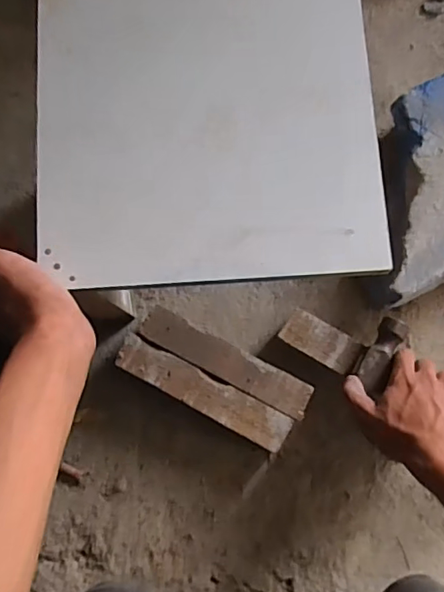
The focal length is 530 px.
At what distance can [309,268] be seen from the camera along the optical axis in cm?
40.8

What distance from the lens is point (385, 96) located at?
675mm

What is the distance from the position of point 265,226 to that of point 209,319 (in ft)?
0.702

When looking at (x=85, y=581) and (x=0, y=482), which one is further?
(x=85, y=581)

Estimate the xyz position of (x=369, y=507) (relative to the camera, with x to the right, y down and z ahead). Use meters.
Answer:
(0.160, 0.229, 0.563)

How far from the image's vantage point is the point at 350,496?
0.568 metres

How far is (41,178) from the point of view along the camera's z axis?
424 millimetres

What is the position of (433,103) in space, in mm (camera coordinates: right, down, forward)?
(240, -220, 592)

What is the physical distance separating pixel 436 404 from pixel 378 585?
0.732ft

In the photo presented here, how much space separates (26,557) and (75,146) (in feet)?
0.977

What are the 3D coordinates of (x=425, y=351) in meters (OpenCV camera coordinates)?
(0.234, 0.064, 0.597)

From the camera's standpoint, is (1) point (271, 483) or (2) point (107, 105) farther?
(1) point (271, 483)

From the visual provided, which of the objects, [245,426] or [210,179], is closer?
[210,179]

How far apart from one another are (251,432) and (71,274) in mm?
256

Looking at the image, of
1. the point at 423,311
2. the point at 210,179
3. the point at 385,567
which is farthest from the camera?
the point at 423,311

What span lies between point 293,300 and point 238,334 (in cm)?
7.7

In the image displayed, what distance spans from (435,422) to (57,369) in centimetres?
31.6

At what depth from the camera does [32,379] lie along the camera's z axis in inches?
13.52

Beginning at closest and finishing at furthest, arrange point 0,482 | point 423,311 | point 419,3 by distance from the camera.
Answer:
point 0,482, point 423,311, point 419,3

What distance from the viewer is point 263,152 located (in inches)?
17.21

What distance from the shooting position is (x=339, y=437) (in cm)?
57.8

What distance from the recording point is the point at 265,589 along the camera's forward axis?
54.8 cm

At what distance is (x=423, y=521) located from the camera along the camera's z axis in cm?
55.5
